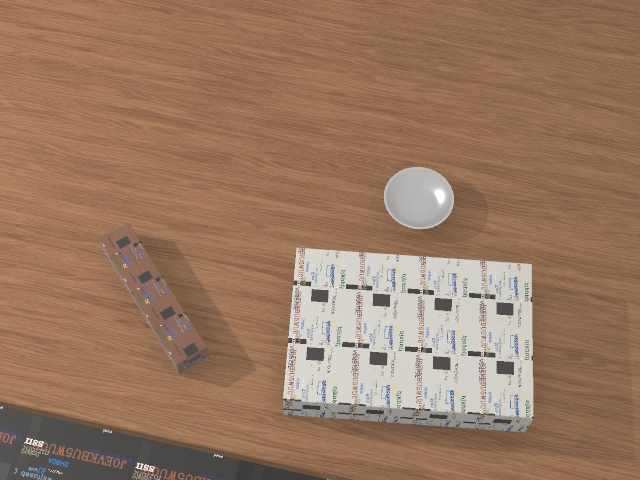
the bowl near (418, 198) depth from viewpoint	149 centimeters
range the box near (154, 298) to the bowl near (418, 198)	38 centimeters
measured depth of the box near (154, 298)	139 centimeters
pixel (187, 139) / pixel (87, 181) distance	15 centimeters
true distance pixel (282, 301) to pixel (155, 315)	17 centimeters
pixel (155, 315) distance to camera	138 centimeters
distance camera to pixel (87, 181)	150 centimeters
